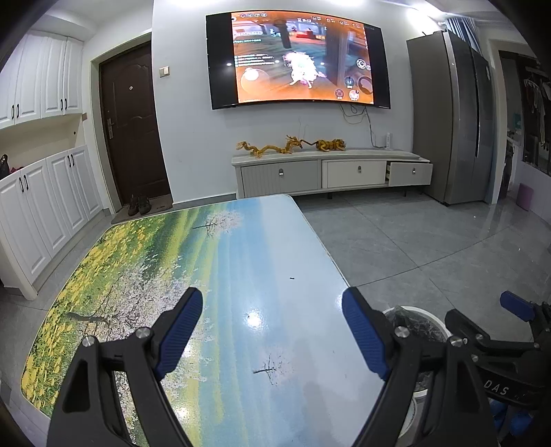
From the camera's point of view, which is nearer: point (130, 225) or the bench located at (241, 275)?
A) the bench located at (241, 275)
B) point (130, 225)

A)

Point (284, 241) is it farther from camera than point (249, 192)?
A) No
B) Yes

A)

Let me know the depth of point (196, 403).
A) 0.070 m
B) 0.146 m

B)

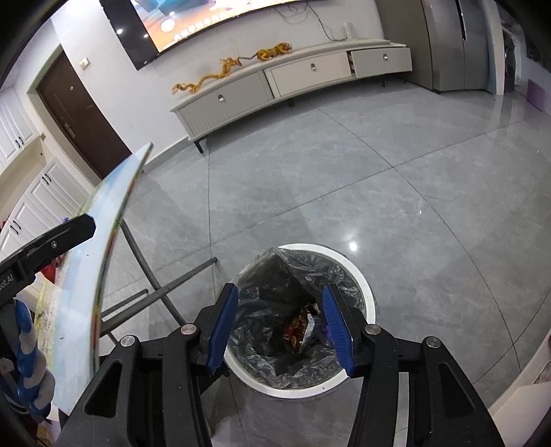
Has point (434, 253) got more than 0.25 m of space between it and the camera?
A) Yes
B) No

A)

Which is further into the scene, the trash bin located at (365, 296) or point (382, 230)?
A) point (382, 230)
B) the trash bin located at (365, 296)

A)

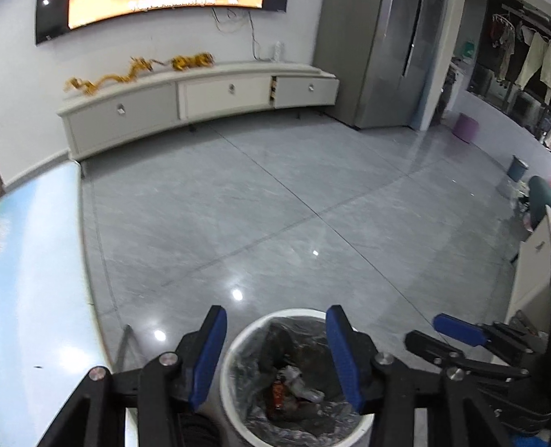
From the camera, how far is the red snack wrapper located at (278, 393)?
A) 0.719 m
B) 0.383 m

B)

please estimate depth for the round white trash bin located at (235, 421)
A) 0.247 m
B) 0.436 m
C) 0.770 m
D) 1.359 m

A)

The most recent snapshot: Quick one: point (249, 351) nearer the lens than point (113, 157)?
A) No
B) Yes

B)

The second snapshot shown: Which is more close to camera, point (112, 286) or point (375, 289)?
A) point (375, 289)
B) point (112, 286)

A)

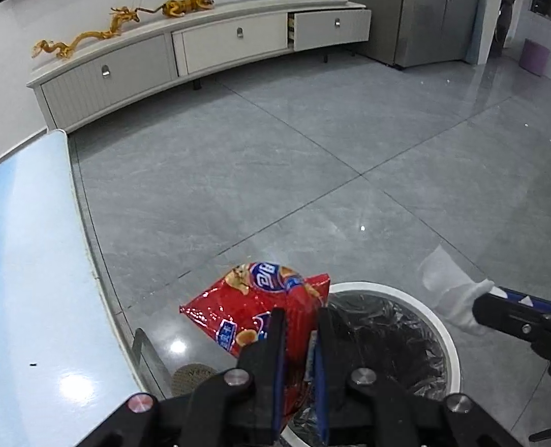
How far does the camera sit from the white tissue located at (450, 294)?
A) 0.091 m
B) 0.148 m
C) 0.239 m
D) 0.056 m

B)

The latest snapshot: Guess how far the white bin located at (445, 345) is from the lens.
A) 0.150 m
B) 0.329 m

B)

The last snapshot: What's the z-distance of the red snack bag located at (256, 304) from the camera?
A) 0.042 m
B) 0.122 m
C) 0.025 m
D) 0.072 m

B)

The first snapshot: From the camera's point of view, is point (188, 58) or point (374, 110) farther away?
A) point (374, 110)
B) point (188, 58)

A)

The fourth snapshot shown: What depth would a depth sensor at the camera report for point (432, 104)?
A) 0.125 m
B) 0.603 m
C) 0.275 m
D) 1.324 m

D)

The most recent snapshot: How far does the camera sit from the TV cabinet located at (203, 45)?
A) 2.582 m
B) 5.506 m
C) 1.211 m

C)

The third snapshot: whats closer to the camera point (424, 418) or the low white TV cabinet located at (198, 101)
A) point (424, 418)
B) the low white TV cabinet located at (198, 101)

A)

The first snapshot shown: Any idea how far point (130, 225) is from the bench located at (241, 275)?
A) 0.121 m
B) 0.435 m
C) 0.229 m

B)

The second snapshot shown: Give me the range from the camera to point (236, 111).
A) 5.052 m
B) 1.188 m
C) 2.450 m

B)

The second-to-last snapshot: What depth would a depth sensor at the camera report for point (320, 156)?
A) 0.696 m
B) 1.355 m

B)

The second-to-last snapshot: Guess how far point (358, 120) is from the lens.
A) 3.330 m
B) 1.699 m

B)

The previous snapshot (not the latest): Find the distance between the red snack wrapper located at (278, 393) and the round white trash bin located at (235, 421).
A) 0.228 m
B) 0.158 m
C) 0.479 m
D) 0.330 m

B)

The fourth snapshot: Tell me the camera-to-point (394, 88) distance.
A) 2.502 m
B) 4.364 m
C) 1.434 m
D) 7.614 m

C)

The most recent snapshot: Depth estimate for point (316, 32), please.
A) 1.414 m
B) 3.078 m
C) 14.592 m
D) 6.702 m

A)

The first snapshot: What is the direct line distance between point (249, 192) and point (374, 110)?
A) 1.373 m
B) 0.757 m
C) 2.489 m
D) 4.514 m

A)

